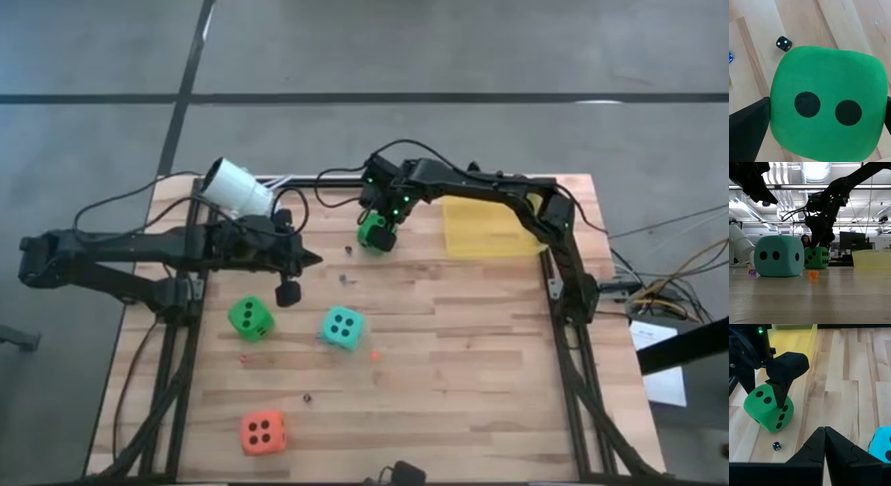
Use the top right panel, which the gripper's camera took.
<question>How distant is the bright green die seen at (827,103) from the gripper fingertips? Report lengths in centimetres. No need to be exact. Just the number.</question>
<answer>2</answer>
